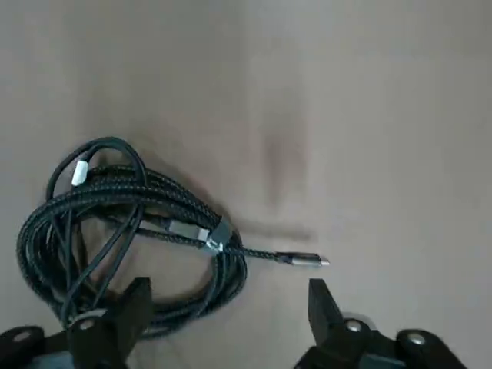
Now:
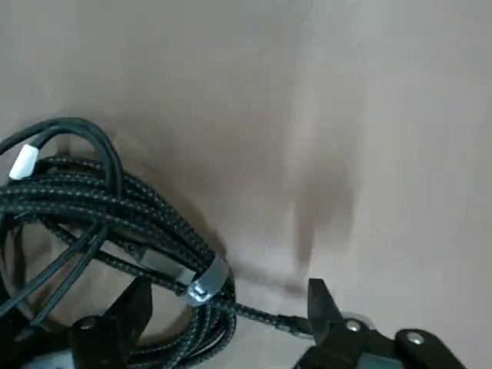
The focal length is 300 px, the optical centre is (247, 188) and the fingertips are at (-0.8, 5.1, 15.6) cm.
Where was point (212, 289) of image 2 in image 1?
[223, 240]
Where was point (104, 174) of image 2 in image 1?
[133, 172]
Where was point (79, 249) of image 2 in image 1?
[124, 230]
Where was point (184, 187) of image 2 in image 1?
[189, 171]
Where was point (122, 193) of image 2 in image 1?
[148, 184]
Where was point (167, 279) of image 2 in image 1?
[189, 239]
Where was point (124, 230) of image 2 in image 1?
[153, 210]
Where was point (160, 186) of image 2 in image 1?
[173, 174]
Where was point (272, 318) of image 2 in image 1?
[271, 254]
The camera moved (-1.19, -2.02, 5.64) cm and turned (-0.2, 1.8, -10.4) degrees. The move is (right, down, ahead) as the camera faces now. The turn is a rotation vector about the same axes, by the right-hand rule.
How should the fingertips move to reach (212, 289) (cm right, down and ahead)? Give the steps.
Same point in image 1: (223, 240)
Lens distortion: small
With the camera's turn undone = (223, 240) rotated by (0.2, -1.8, 10.4) degrees = (205, 233)
Shift in y = 233 − 289 = -56 px
Pixels from centre = 233 − 188 = 45 px
Depth = (focal length × move down − pixels from centre × move ahead) / shift = (300 × (-2.02) − 45 × 5.64) / (-56) = (-606 − 253.8) / (-56) = -859.8 / (-56) = 15.4 cm
Right of the camera = (x − centre x) × depth / focal length = (212 − 247) × 15.4 / 300 = -1.8 cm
Down from the camera = (y − centre y) × depth / focal length = (289 − 188) × 15.4 / 300 = 5.2 cm
Offset = (right, down, depth) − fingertips = (-1.8, 5.2, 15.4) − (-0.8, 5.1, 15.6) = (-1.0, 0.1, -0.2) cm
Between the fingers? yes
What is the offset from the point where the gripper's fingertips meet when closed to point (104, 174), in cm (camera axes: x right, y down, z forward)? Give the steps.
Same point in image 1: (133, 172)
Lens distortion: small
With the camera's turn undone = (133, 172) rotated by (0.2, -1.8, 10.4) degrees = (127, 149)
Shift in y = 149 − 174 = -25 px
Pixels from centre = 149 − 188 = -39 px
Depth = (focal length × move down − pixels from centre × move ahead) / shift = (300 × (-2.02) − (-39) × 5.64) / (-25) = (-606 − (-219.96)) / (-25) = -386.04 / (-25) = 15.4 cm
Right of the camera = (x − centre x) × depth / focal length = (104 − 247) × 15.4 / 300 = -7.3 cm
Down from the camera = (y − centre y) × depth / focal length = (174 − 188) × 15.4 / 300 = -0.7 cm
Offset = (right, down, depth) − fingertips = (-7.3, -0.7, 15.4) − (-0.8, 5.1, 15.6) = (-6.5, -5.8, -0.2) cm
Between the fingers? no
